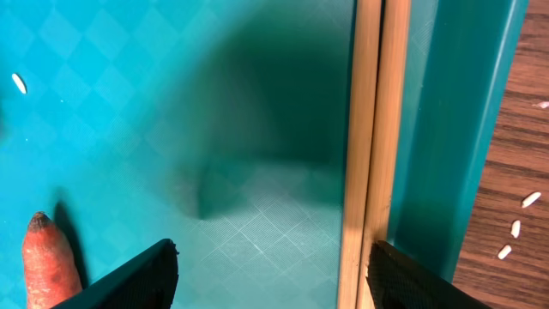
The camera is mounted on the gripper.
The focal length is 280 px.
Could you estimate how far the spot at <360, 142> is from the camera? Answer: 3 inches
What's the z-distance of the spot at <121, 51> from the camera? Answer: 4 inches
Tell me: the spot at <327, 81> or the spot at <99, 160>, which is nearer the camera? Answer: the spot at <327, 81>
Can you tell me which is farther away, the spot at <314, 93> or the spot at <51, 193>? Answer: the spot at <51, 193>
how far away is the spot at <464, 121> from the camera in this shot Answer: 3 inches
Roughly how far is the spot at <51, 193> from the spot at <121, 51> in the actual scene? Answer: 3 inches
